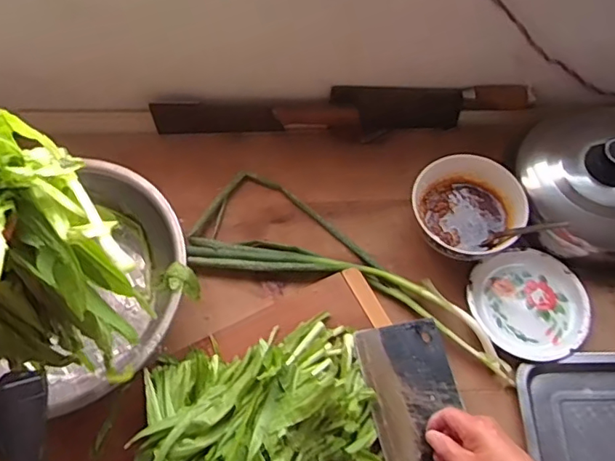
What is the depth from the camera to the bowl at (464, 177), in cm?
70.2
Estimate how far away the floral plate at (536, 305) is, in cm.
68.0
